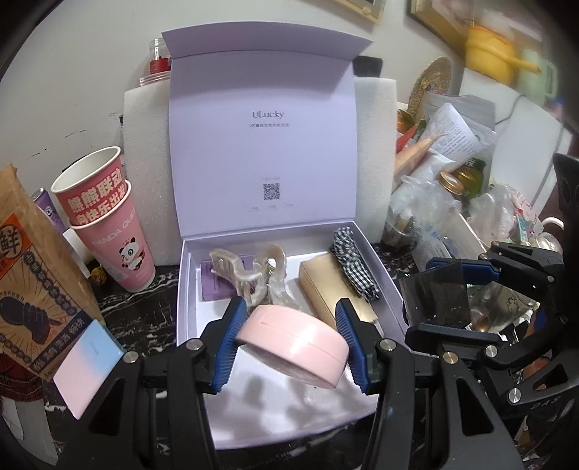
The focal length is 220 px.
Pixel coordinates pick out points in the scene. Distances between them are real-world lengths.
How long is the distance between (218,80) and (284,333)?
0.252 meters

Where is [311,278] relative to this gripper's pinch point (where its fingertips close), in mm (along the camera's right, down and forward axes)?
(26, 2, 111)

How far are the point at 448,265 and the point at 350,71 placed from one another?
0.257 metres

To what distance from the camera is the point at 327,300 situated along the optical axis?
22.2 cm

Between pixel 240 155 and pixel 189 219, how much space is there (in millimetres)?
93

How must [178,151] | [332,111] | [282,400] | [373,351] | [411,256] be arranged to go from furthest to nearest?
[411,256], [332,111], [178,151], [282,400], [373,351]

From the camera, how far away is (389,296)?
22.8 centimetres

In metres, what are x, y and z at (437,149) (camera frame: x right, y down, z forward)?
(0.297, -0.190, 0.339)

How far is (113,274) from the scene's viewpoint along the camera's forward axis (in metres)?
0.206

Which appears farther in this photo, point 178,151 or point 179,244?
point 179,244

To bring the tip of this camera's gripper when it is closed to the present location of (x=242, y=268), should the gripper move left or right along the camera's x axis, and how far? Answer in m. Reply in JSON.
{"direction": "left", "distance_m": 0.044}

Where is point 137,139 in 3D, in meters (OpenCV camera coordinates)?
(-0.171, -0.119, 0.188)

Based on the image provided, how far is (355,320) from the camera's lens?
0.095 meters

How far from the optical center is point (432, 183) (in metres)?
0.241

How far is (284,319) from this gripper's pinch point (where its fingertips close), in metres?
0.051

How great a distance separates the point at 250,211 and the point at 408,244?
0.248m

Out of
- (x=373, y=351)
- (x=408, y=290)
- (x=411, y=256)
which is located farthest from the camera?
(x=411, y=256)

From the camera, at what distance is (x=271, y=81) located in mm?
201

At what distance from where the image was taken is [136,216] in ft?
0.700

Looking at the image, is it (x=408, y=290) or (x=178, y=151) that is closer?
(x=408, y=290)

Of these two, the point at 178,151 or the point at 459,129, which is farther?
the point at 459,129

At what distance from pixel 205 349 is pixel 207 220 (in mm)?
191

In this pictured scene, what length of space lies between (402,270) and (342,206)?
0.144 metres

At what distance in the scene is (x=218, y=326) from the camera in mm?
89

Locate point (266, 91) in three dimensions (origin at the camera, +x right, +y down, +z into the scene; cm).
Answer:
(-2.4, -17.1, 20.4)

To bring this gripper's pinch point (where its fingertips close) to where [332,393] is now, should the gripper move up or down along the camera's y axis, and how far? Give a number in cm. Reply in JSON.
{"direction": "down", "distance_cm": 11.7}

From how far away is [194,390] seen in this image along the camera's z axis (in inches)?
2.12
